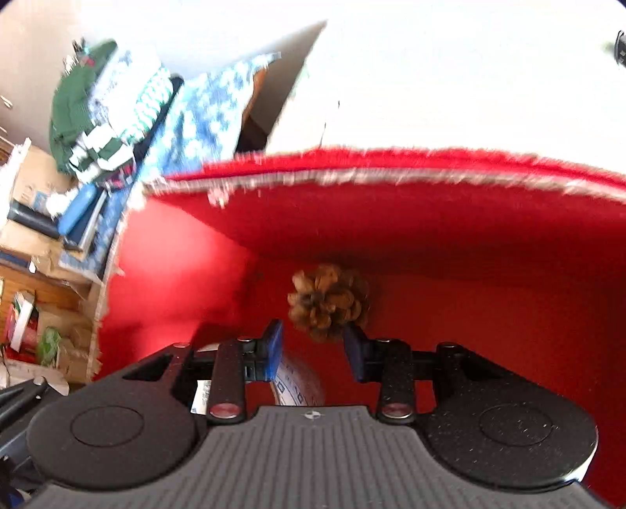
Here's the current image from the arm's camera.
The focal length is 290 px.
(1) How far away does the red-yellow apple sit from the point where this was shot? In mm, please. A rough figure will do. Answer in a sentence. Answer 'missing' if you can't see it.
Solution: missing
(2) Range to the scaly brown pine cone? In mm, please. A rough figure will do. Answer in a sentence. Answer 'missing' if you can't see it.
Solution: The scaly brown pine cone lies at roughly 163 millimetres from the camera.
